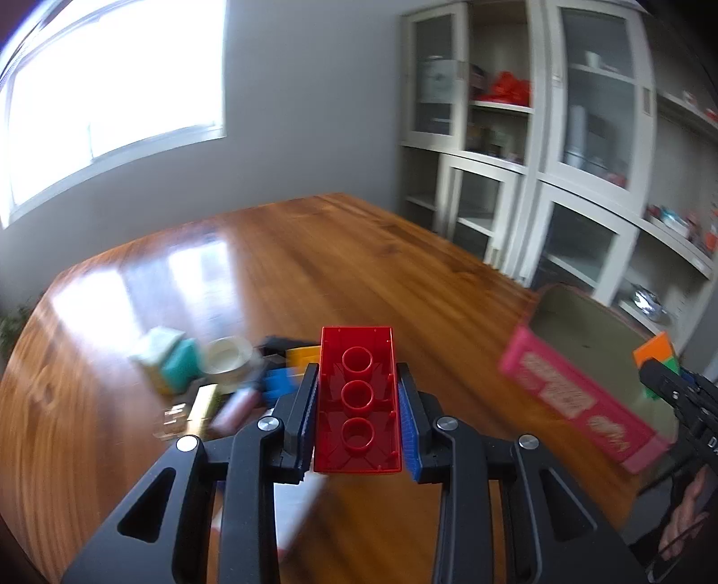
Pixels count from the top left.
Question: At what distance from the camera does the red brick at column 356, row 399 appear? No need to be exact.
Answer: roughly 0.11m

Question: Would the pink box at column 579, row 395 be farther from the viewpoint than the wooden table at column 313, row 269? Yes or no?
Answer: no

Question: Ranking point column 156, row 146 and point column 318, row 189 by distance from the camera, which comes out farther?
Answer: point column 318, row 189

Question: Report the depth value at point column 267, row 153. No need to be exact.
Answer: roughly 1.12m

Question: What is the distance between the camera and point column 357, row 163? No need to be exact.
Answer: roughly 1.38m

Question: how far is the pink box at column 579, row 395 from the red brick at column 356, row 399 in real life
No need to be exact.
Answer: roughly 0.23m

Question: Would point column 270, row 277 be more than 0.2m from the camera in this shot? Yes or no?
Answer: yes

